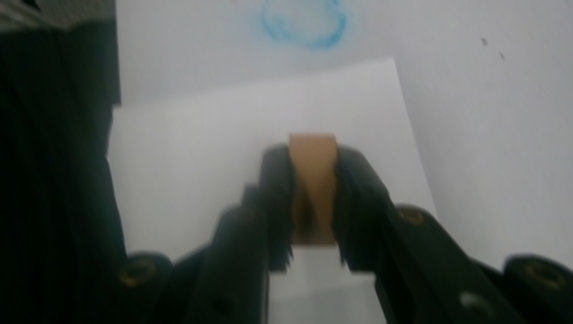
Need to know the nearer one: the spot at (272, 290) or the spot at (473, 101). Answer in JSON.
{"estimate": "spot at (272, 290)"}
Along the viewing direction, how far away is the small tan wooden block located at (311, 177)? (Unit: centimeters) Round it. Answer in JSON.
{"estimate_cm": 10}
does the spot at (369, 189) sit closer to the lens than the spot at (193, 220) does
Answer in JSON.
{"estimate": true}
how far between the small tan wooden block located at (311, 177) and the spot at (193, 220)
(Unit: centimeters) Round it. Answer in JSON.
{"estimate_cm": 7}
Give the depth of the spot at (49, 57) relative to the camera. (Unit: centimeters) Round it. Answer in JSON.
{"estimate_cm": 16}
